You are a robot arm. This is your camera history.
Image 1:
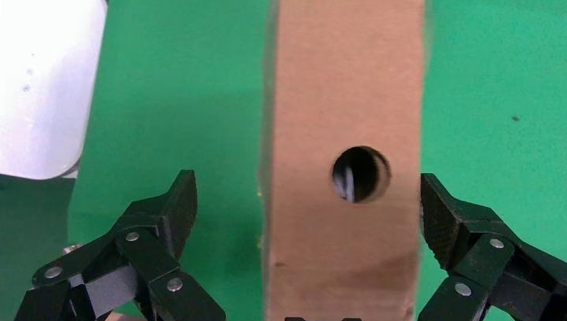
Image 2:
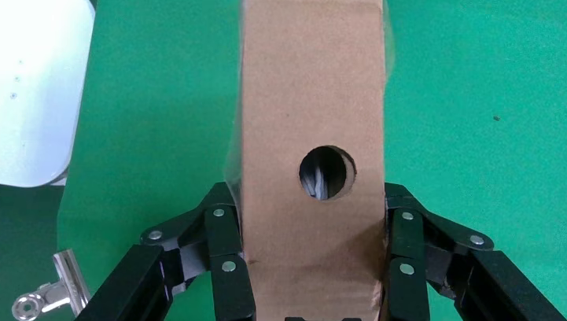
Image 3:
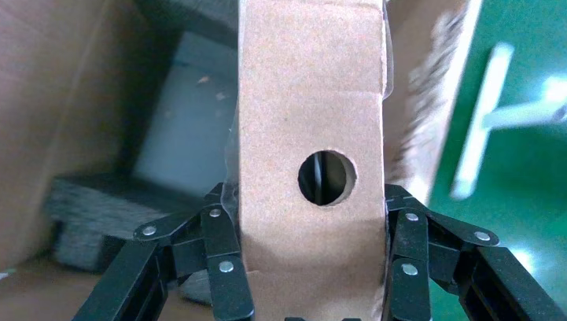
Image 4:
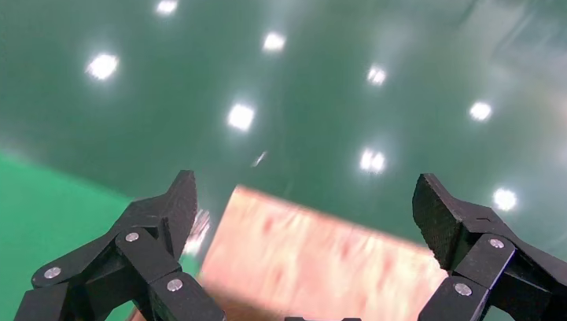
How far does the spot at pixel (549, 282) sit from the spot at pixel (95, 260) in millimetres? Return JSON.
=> {"estimate_mm": 122}
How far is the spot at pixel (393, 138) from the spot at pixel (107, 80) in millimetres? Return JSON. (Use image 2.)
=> {"estimate_mm": 304}
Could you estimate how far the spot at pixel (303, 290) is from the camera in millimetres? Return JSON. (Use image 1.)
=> {"estimate_mm": 116}
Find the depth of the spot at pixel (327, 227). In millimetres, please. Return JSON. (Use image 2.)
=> {"estimate_mm": 117}
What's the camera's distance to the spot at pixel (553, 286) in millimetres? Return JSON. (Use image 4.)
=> {"estimate_mm": 87}
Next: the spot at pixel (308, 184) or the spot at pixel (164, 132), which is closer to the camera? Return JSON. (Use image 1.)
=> {"estimate": "spot at pixel (308, 184)"}
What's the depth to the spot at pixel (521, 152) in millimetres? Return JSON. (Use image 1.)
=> {"estimate_mm": 352}
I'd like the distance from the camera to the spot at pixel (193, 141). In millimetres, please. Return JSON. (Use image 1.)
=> {"estimate_mm": 348}
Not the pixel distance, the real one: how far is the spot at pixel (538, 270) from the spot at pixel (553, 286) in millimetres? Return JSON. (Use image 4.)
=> {"estimate_mm": 6}
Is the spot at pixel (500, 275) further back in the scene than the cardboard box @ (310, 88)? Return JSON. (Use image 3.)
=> {"estimate": false}
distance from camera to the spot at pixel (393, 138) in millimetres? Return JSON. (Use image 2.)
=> {"estimate_mm": 358}
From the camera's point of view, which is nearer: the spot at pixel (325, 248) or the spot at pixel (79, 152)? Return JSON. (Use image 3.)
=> {"estimate": "spot at pixel (325, 248)"}
